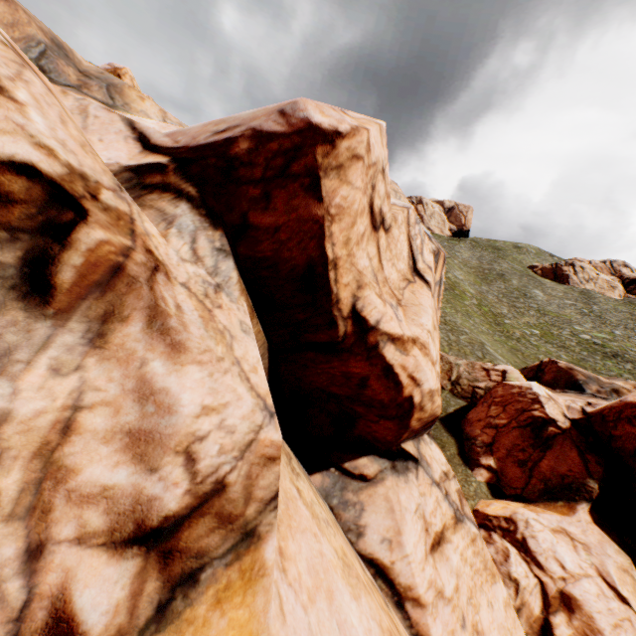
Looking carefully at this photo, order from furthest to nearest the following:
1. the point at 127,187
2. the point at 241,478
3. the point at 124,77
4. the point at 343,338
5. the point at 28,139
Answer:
the point at 124,77 > the point at 343,338 > the point at 127,187 > the point at 241,478 > the point at 28,139

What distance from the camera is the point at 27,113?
363cm

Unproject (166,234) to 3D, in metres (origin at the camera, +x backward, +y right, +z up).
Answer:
(-5.44, -2.59, 1.44)

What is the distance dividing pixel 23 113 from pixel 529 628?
16882mm

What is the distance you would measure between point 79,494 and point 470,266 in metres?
74.3

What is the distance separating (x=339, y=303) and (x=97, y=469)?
502 centimetres

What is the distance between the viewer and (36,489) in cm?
318

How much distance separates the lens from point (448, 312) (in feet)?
122

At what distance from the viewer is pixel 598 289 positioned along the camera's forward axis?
6219cm

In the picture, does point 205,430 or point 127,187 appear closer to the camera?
point 205,430

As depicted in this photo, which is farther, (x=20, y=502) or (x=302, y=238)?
(x=302, y=238)

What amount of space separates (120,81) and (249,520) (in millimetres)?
17239

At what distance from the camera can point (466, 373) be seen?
24703 mm

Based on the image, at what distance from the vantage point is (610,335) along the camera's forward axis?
41.9m

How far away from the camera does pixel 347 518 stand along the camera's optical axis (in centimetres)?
803

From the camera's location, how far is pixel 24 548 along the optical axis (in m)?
3.06

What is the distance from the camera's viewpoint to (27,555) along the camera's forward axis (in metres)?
3.07

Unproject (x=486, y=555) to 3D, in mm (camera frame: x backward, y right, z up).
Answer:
(-9438, 4999, -7034)

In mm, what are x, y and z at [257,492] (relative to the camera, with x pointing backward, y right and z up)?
(-4461, -843, -2447)

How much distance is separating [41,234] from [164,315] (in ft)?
4.89

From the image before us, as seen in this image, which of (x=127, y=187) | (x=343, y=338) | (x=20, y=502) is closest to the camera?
(x=20, y=502)

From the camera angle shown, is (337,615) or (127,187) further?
(127,187)

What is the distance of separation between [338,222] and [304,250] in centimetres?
96
